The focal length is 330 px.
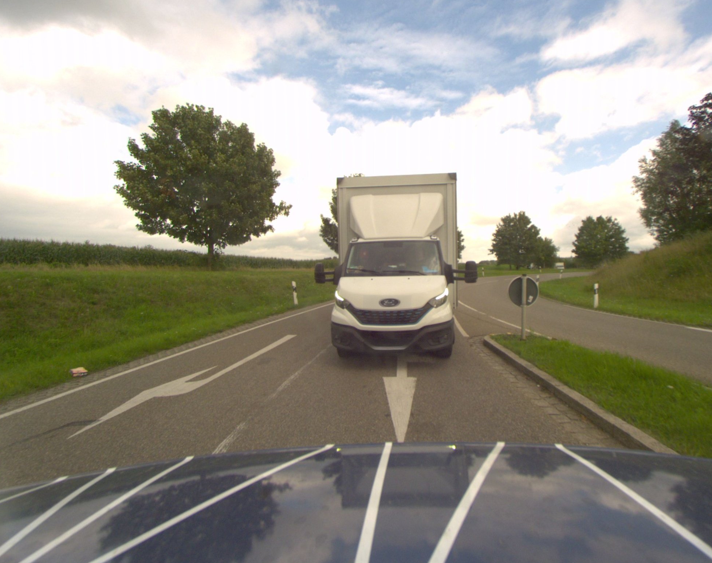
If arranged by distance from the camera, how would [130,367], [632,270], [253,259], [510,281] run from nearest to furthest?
[130,367] → [632,270] → [510,281] → [253,259]

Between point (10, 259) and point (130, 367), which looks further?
point (10, 259)

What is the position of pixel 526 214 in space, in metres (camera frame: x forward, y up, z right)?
(58.81, 12.56, 32.21)

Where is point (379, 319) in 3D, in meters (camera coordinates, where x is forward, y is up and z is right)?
(5.41, -0.61, 0.43)

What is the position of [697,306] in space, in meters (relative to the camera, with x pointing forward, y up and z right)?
(12.06, -1.00, 13.92)

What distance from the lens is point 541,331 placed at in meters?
8.56

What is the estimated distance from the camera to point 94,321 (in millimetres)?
8948

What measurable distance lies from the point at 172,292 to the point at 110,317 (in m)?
2.73

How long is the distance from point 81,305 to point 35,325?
128cm

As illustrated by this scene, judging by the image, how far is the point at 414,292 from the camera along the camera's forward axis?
5478 millimetres

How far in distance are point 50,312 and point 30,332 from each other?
0.78 m

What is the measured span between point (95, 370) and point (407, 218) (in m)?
6.13

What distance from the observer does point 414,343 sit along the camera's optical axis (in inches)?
202

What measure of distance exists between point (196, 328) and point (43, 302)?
3243 millimetres

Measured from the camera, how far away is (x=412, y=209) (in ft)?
23.4

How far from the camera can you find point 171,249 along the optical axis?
3375 centimetres

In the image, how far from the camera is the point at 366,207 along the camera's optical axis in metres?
6.87

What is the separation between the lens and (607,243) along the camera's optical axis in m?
59.1

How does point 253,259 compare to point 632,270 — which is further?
point 253,259

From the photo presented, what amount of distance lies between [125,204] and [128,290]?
11940 millimetres

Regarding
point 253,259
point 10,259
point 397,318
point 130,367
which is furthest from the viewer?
point 253,259

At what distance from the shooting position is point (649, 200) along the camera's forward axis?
23.5 m

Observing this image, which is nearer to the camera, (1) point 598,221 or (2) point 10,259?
(2) point 10,259
